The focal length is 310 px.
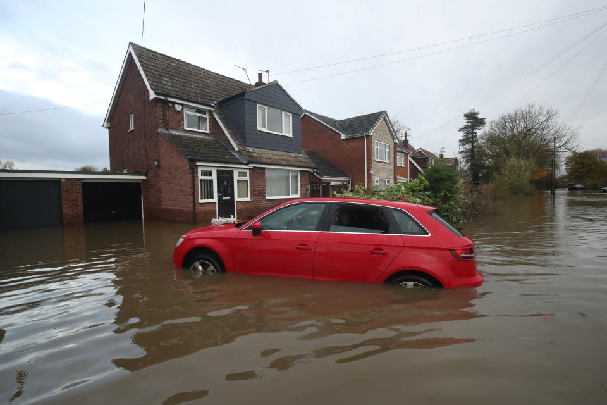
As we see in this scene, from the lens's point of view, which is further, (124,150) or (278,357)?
(124,150)

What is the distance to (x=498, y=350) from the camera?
2615mm

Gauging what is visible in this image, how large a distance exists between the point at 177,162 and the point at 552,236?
42.3 ft

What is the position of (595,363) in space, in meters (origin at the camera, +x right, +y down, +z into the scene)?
(2.24, 1.23, 2.38)

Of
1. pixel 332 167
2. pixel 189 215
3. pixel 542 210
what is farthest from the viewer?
pixel 332 167

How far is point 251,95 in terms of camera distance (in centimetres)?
1502

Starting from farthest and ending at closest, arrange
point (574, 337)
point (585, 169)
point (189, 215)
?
1. point (585, 169)
2. point (189, 215)
3. point (574, 337)

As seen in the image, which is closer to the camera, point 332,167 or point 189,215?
point 189,215

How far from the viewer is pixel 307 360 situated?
8.13ft

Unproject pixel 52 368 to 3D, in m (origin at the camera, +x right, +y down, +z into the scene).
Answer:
(-1.97, 1.30, 2.44)

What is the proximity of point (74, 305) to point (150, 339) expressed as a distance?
1678 mm

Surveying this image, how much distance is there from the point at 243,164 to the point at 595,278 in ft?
38.9

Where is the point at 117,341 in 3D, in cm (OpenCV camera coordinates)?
(-170, 127, 285)

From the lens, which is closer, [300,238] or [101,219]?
[300,238]

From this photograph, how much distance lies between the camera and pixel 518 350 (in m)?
2.59

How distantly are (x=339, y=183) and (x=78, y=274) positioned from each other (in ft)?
61.9

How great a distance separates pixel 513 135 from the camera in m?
43.1

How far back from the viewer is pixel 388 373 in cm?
231

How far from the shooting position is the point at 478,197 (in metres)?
15.6

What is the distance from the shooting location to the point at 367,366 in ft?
7.87

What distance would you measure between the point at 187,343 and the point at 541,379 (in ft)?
9.11

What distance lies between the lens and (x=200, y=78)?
632 inches

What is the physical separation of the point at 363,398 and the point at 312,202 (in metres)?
2.80
